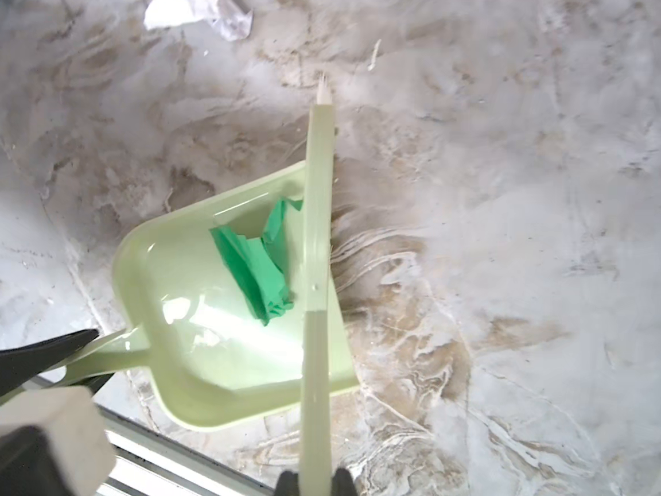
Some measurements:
Where along the depth axis is the spot at (615, 104), counting from the camera? Roughly is fine. Tell me briefly. Around 26cm.
How far is the spot at (403, 241) beyond the spot at (187, 385) as seen from the camera? Roughly is fine. Tell me briefly. The spot at (403, 241) is 4cm farther back.
Tell me the distance from the viewpoint to the spot at (283, 386). Roughly is fine. Tell me briefly. The spot at (283, 386) sits about 24cm away.
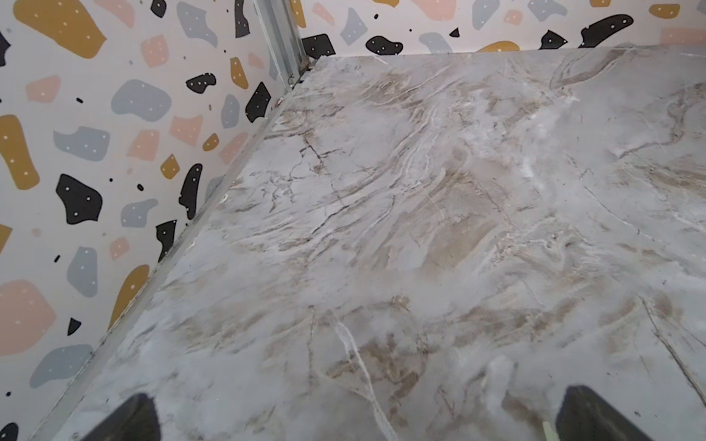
Where along the depth axis is the spot at (206, 99), counting from the camera? Roughly is fine. Tell me briefly. Around 45cm.
How far is the spot at (149, 113) beyond the spot at (666, 179) as seen from the camera? Roughly is fine. Tell me briefly. The spot at (149, 113) is 10cm farther back.
Tell me the distance from the viewpoint to the spot at (664, 149). Roughly is fine. Tell me briefly. The spot at (664, 149) sits about 30cm away.
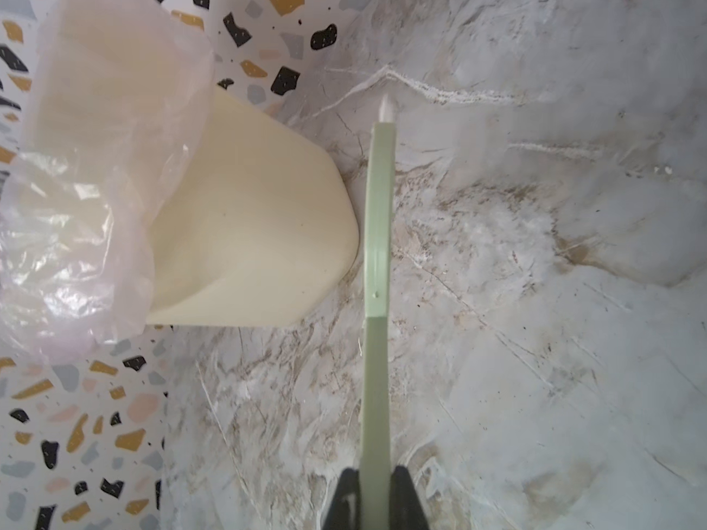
Where along the depth axis is the spot at (452, 297), counting from the camera? Roughly is fine. Tell me briefly. Around 30cm.
How far is the spot at (502, 66) beyond the spot at (56, 262) as seen from the camera? Roughly is fine. Tell me briefly. The spot at (502, 66) is 8cm farther back.
Tell me the distance from the viewpoint to the spot at (695, 250). Roughly is fine. Tell me briefly. The spot at (695, 250) sits about 19cm away.
